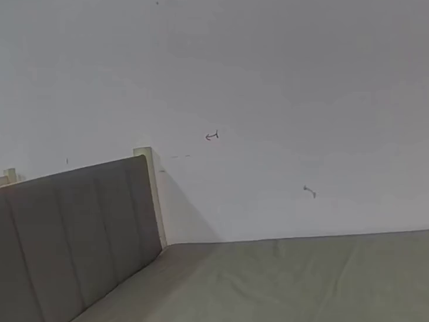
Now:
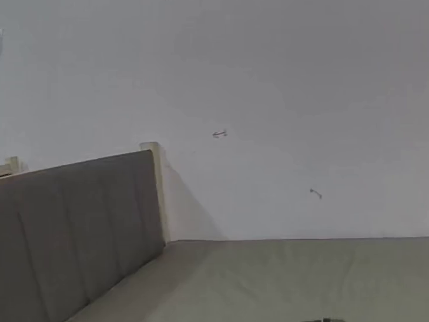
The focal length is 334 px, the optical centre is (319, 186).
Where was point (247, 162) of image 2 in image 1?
[240, 163]
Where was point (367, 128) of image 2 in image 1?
[359, 124]
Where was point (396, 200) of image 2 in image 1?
[391, 195]
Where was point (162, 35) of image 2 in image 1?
[151, 41]
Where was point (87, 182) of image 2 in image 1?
[81, 189]
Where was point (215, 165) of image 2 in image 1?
[208, 168]
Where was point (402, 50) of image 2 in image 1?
[391, 44]
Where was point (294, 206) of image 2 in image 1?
[289, 205]
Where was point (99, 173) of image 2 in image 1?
[92, 180]
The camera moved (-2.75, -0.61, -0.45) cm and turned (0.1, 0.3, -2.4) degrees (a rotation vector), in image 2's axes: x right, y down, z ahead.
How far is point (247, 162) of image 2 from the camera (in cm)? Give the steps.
In image 1: (240, 163)
Lens distortion: small
Without the rotation = (240, 163) rotated by (-0.1, -0.3, 2.4) degrees = (239, 160)
Parallax in x = 239 - 247 = -8 px, too small to triangulate
Depth by eye ≈ 116.0 cm
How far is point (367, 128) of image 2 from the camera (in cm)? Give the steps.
In image 1: (359, 124)
Lens distortion: small
Without the rotation = (359, 124) rotated by (-0.1, -0.3, 2.4) degrees = (360, 126)
Parallax in x = 360 - 367 = -7 px, too small to triangulate
Depth by eye ≈ 111.7 cm
